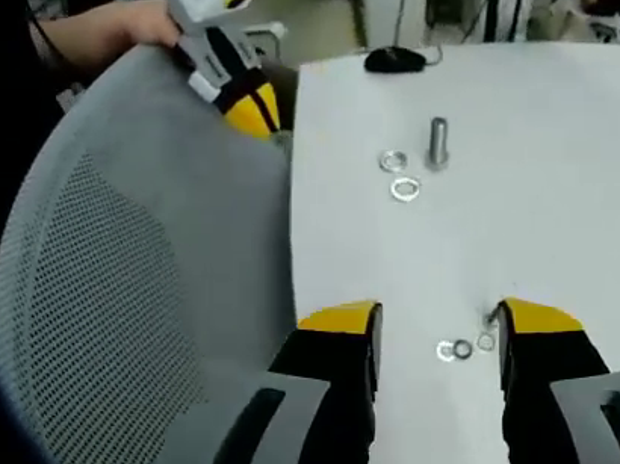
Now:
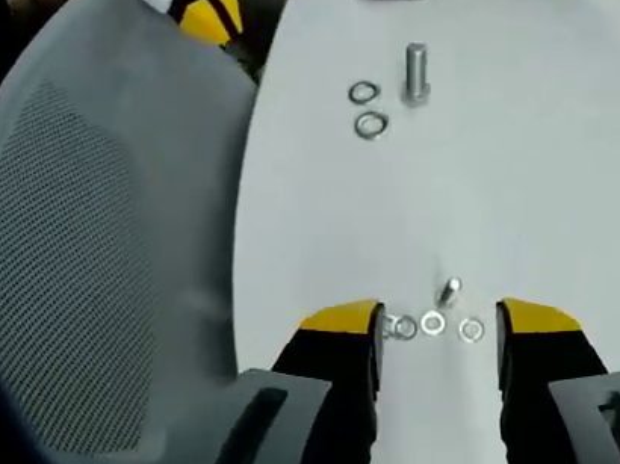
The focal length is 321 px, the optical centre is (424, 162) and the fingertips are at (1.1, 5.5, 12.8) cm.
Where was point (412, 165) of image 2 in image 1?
[443, 220]
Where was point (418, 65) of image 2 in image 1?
[440, 136]
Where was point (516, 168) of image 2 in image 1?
[528, 214]
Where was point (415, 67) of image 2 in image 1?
[438, 138]
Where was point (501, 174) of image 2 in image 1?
[516, 220]
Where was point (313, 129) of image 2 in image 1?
[352, 195]
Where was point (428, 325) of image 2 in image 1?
[458, 351]
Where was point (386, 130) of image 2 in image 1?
[416, 193]
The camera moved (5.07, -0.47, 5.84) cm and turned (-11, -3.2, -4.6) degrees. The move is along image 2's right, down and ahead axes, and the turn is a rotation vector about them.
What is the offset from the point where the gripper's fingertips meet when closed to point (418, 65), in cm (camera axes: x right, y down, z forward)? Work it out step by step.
In image 1: (440, 136)
Lens distortion: small
Corrected for the turn = (440, 136) rotated by (11, 3.2, 4.6) degrees = (464, 74)
Parallax in x = 464 - 418 = 46 px
Pixels from centre = 464 - 424 = 40 px
Depth = (focal length * move right - pixels from centre * move ahead) / parallax = (321 * 5.07 - 40 * 5.84) / 46 = (1627.47 - 233.6) / 46 = 1393.87 / 46 = 30.3 cm
Right of the camera ≈ -0.6 cm
Down from the camera ≈ -9.5 cm
Offset = (right, down, depth) - fingertips = (-0.6, -9.5, 30.3) - (1.1, 5.5, 12.8) = (-1.7, -15.0, 17.5) cm
Between the fingers? no
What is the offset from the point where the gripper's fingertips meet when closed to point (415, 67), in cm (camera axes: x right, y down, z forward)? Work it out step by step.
In image 1: (438, 138)
Lens distortion: small
Corrected for the turn = (438, 138) rotated by (11, 3.2, 4.6) degrees = (461, 76)
Parallax in x = 461 - 415 = 46 px
Pixels from centre = 461 - 424 = 37 px
Depth = (focal length * move right - pixels from centre * move ahead) / parallax = (321 * 5.07 - 37 * 5.84) / 46 = (1627.47 - 216.08) / 46 = 1411.39 / 46 = 30.7 cm
Right of the camera ≈ -0.9 cm
Down from the camera ≈ -9.4 cm
Offset = (right, down, depth) - fingertips = (-0.9, -9.4, 30.7) - (1.1, 5.5, 12.8) = (-2.0, -14.9, 17.9) cm
Between the fingers? no
